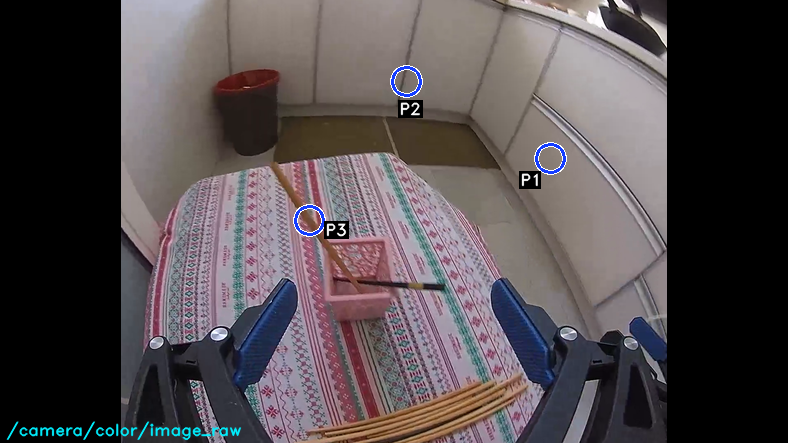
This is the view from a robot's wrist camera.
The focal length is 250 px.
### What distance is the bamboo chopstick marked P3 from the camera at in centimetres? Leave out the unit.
25.0

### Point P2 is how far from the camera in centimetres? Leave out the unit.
105.4

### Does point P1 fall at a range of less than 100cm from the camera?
Yes

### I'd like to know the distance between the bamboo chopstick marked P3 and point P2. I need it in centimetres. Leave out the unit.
104.5

